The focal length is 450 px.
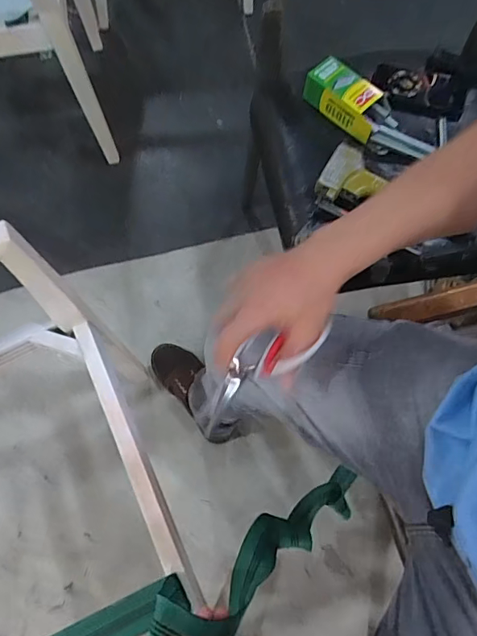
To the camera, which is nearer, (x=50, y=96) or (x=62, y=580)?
(x=62, y=580)

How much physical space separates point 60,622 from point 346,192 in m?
1.00

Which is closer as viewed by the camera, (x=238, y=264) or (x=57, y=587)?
(x=57, y=587)

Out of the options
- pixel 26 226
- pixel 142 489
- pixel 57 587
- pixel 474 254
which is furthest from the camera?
pixel 26 226

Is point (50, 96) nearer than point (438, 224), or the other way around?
point (438, 224)

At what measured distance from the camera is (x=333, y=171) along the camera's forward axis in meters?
0.69

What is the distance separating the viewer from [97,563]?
3.132 ft

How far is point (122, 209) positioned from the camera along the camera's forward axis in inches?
50.80

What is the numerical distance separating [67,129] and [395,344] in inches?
47.40

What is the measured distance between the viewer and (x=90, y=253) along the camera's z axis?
1283 mm

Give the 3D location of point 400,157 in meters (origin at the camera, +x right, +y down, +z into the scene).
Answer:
(0.269, -0.268, 0.756)

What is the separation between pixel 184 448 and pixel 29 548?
0.39m

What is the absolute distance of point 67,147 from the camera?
4.382 ft

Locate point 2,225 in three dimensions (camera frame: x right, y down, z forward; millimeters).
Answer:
(-278, -109, 533)

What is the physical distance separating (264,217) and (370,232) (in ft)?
2.62

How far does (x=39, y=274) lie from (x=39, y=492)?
2.082ft

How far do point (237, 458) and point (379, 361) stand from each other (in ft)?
2.00

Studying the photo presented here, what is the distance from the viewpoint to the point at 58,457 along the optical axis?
102.7cm

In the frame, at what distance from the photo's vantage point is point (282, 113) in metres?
0.79

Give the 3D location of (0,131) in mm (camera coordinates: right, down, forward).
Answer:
(-764, -598, 1457)

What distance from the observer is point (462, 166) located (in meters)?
0.40

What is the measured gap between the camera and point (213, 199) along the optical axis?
1.36m

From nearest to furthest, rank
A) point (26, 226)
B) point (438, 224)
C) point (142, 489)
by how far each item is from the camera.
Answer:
point (438, 224)
point (142, 489)
point (26, 226)
